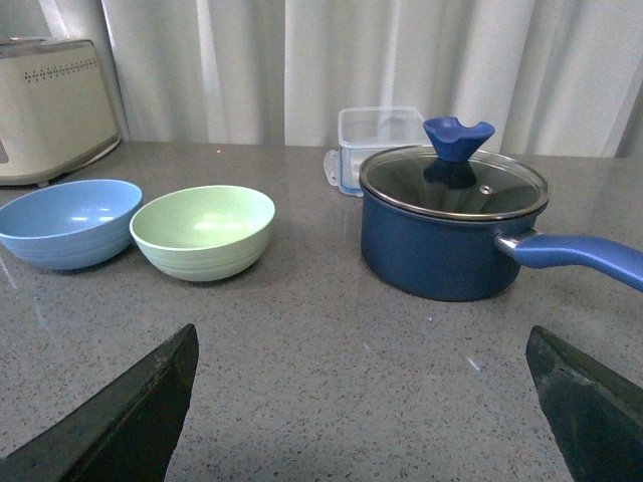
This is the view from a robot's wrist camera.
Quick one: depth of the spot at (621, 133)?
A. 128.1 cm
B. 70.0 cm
B
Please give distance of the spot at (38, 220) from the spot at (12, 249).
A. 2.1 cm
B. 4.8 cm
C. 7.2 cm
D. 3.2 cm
C
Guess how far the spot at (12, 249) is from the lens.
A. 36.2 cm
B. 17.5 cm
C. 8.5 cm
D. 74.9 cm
A
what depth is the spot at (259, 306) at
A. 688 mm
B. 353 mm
B
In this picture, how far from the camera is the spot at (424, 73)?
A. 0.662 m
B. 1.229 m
A
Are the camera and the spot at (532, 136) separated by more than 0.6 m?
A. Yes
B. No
A
